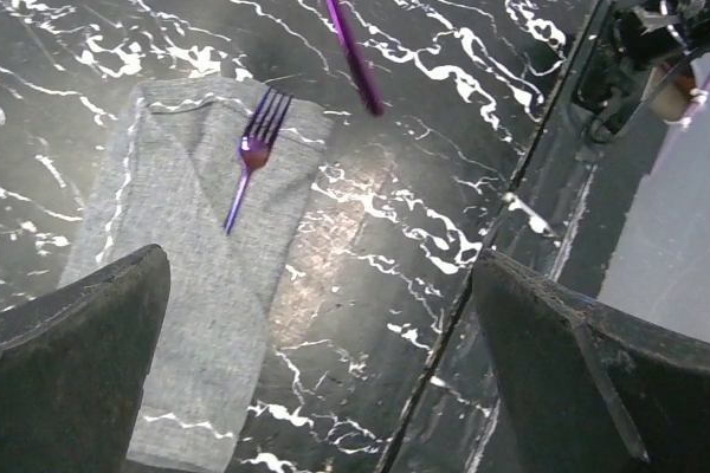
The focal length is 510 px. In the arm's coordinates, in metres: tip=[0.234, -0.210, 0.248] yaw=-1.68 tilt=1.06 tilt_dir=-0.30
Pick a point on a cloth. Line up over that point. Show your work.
Cloth: at (163, 192)
Where the gripper would land: (220, 264)
Gap right in the image ≈ -0.037 m
Gap up in the image ≈ 0.048 m
Image right, in the arm's axes = (cos(yaw), sin(yaw)) = (cos(-1.68), sin(-1.68)) = (-0.109, -0.994)
Image up, in the arm's axes = (-sin(yaw), cos(yaw)) = (0.994, -0.109)
Move = gap right × image right + gap up × image up = -0.037 × (-0.109, -0.994) + 0.048 × (0.994, -0.109) = (0.052, 0.032) m
Target = tip + move = (0.234, -0.210) + (0.052, 0.032) = (0.286, -0.178) m
Distance to move = √(0.052² + 0.032²) = 0.061 m
Already lined up (within 0.02 m)? 0.061 ≥ 0.02, so no
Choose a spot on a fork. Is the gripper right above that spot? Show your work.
Fork: at (260, 130)
Where the gripper would land: (220, 264)
Gap right in the image ≈ 0.026 m
Gap up in the image ≈ 0.095 m
Image right, in the arm's axes = (cos(yaw), sin(yaw)) = (cos(-1.68), sin(-1.68)) = (-0.109, -0.994)
Image up, in the arm's axes = (-sin(yaw), cos(yaw)) = (0.994, -0.109)
Move = gap right × image right + gap up × image up = 0.026 × (-0.109, -0.994) + 0.095 × (0.994, -0.109) = (0.092, -0.036) m
Target = tip + move = (0.234, -0.210) + (0.092, -0.036) = (0.326, -0.246) m
Distance to move = √(0.092² + (-0.036)²) = 0.099 m
Lined up (within 0.02 m)? 0.099 ≥ 0.02, so no
